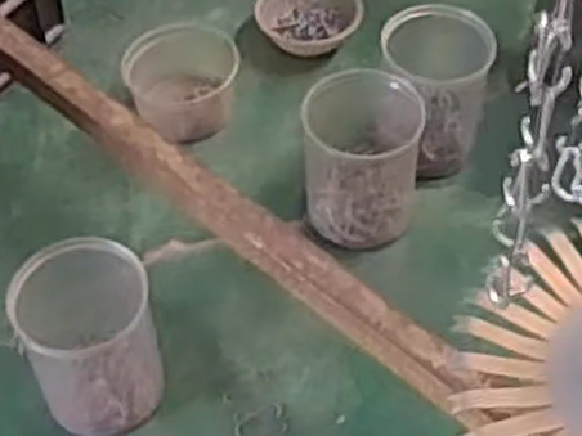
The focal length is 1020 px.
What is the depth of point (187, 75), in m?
1.022
